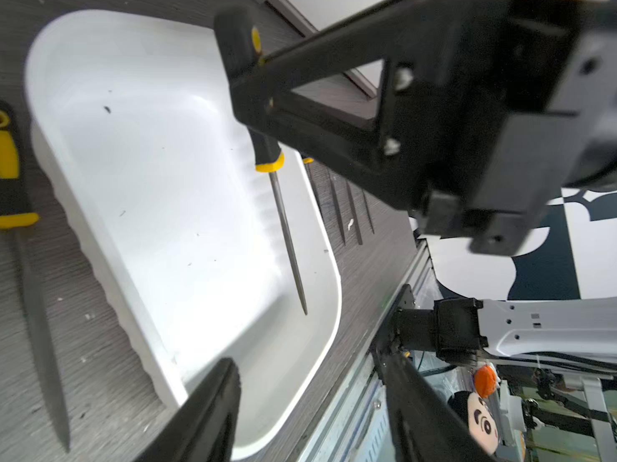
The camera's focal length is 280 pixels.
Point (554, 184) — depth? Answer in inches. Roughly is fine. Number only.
3
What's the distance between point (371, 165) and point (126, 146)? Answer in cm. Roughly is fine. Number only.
18
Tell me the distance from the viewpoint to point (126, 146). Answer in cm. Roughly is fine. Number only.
19
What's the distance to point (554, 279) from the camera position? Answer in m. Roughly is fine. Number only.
0.64
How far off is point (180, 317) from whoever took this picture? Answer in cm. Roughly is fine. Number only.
21
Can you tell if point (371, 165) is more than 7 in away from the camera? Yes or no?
no
